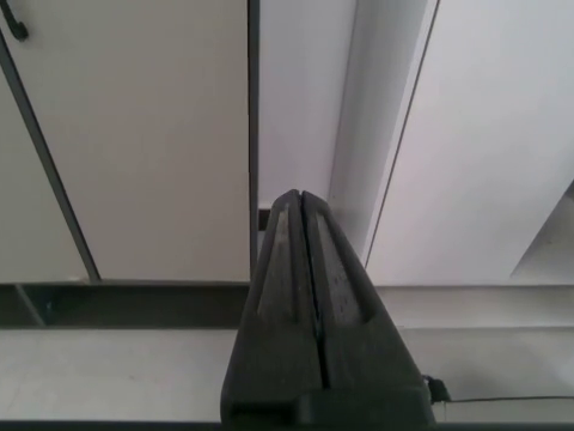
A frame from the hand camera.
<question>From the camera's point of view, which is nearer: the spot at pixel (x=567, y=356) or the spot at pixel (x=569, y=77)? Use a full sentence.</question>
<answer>Out of the spot at pixel (x=567, y=356) and the spot at pixel (x=569, y=77), closest to the camera is the spot at pixel (x=569, y=77).</answer>
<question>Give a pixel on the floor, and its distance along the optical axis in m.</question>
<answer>(x=66, y=359), 0.577 m</answer>
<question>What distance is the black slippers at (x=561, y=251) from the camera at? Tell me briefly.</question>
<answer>I can't find the black slippers in this picture.</answer>
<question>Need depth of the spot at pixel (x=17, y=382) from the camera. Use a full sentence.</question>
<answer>The distance from the camera to the spot at pixel (x=17, y=382) is 0.546 m.</answer>
